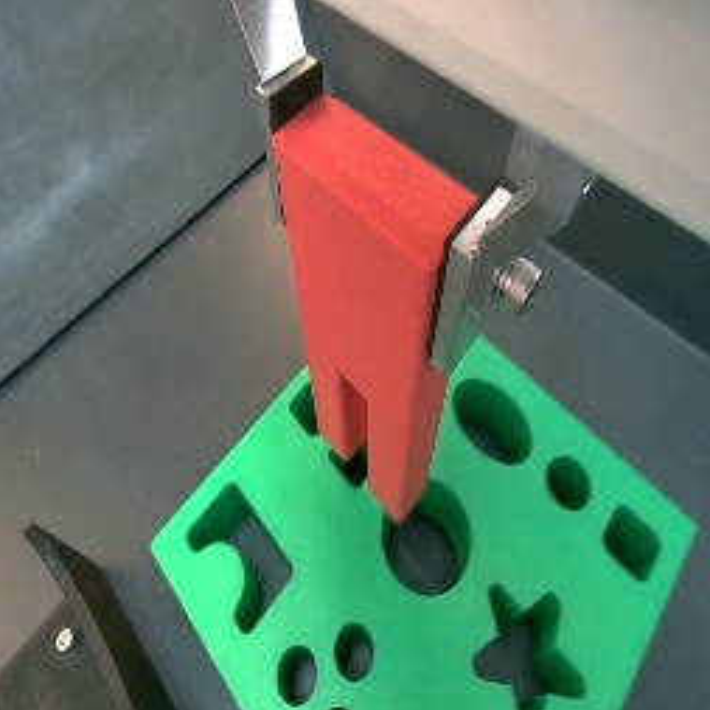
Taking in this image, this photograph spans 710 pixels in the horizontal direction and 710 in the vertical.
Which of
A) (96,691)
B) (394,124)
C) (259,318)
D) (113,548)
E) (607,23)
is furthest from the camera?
(394,124)

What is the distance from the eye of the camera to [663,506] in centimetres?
26.0

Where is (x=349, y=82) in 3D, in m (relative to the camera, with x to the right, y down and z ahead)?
(-0.007, -0.228, 0.486)

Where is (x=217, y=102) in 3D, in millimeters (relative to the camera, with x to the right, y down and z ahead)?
(-143, -197, 451)

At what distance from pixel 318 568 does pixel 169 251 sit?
0.294m

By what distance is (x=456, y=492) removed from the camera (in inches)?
10.56

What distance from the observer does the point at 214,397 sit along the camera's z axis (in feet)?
1.173

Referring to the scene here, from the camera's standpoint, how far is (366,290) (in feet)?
0.433

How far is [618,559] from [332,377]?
0.747 feet

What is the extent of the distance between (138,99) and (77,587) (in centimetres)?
33.5

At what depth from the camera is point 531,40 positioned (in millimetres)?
69

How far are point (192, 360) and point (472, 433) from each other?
0.775ft

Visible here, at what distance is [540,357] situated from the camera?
0.364 m

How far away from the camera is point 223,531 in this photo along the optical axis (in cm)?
29.7

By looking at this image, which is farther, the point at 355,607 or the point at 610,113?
the point at 355,607

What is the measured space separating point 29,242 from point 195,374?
172mm

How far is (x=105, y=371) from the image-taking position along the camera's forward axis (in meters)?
0.372

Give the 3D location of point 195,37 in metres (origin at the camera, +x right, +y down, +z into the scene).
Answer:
(-0.163, -0.242, 0.438)

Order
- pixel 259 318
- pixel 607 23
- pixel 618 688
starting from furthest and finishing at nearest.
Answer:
pixel 259 318 → pixel 618 688 → pixel 607 23

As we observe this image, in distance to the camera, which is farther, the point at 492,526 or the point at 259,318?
the point at 259,318

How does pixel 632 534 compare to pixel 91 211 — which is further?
pixel 91 211

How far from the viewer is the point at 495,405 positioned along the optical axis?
310mm

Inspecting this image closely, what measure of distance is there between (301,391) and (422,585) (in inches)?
5.01
